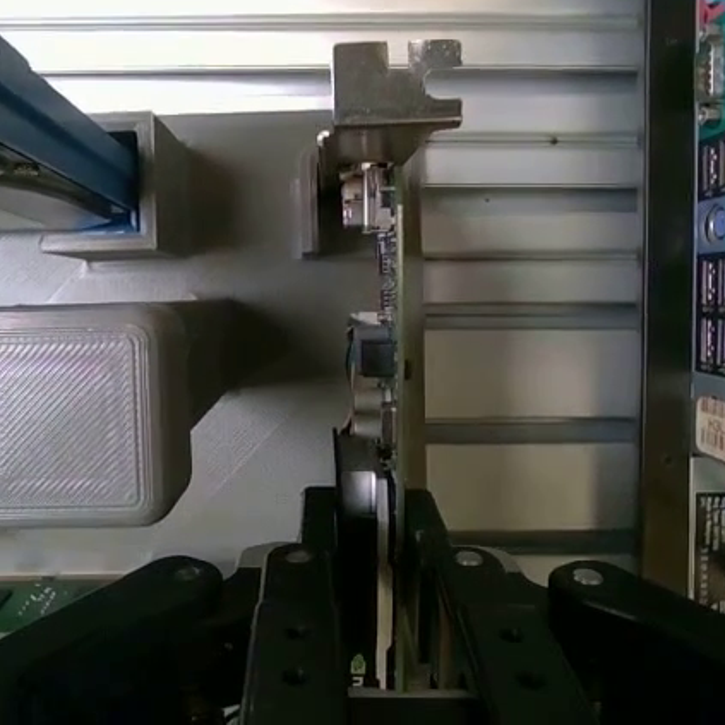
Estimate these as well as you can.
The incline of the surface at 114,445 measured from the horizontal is 4 degrees.
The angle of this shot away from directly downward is 6 degrees.
